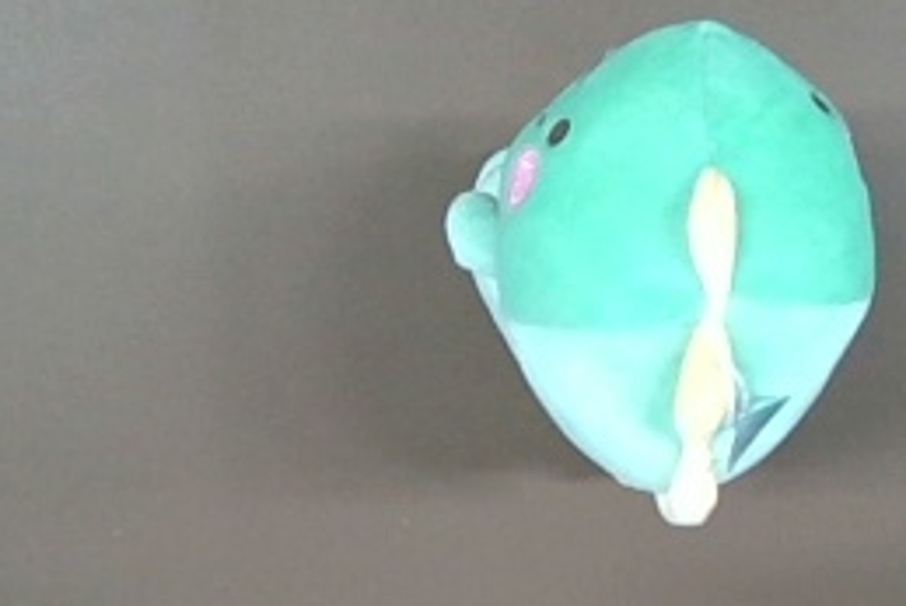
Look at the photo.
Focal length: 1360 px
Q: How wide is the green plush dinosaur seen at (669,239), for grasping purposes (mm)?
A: 109 mm
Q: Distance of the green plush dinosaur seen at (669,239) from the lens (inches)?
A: 13.2 in
